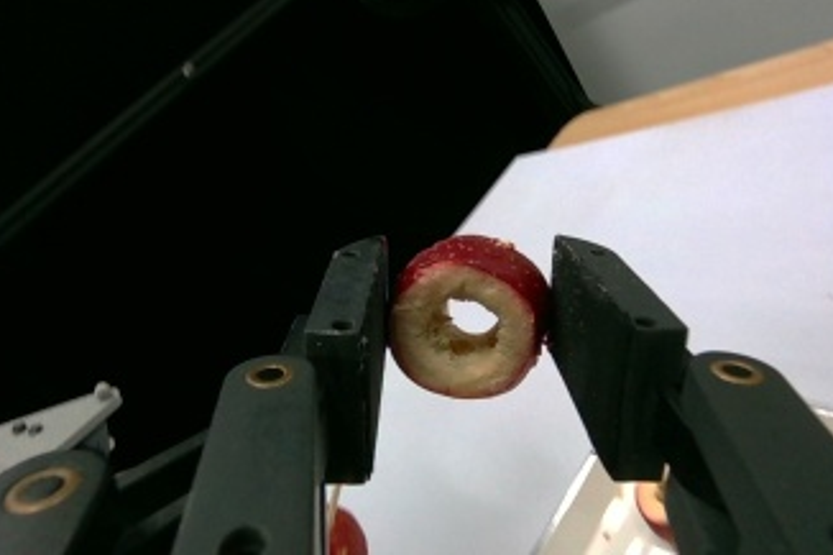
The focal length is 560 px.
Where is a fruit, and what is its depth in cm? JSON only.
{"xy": [466, 364], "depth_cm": 8.5}
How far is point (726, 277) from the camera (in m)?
0.297
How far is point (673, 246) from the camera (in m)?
0.346
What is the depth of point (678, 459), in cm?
6.7
